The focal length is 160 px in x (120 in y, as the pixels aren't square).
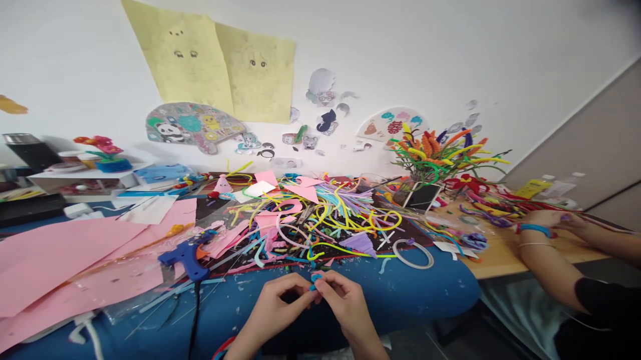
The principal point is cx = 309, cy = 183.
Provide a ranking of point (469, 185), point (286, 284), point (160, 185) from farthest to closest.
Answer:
point (469, 185) → point (160, 185) → point (286, 284)

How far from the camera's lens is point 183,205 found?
47.0 centimetres

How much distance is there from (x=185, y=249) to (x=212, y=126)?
0.523 metres

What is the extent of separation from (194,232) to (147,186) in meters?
0.347

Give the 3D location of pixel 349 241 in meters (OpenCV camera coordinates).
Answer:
(0.100, 0.190, 0.392)

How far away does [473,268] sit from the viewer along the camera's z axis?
413 mm

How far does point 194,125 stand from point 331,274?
2.330 ft

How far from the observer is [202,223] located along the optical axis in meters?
0.424

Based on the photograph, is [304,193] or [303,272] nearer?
[303,272]

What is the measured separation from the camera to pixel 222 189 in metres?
0.544

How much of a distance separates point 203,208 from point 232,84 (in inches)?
20.35

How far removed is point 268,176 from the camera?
628mm

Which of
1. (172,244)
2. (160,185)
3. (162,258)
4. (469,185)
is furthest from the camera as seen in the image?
(469,185)

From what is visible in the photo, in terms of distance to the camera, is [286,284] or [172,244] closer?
[286,284]

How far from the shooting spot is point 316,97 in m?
0.555

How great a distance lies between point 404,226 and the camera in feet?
1.599

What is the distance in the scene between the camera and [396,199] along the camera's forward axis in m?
0.679

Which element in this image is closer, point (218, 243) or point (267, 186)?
point (218, 243)

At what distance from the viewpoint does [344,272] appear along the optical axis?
1.079ft

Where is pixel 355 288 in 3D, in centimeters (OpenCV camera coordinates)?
(7.5, 22.2, 25.3)

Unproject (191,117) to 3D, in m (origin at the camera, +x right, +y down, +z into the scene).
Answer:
(-0.400, -0.301, 0.539)

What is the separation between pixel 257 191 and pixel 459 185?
2.703ft

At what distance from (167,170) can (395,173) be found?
1.037 meters
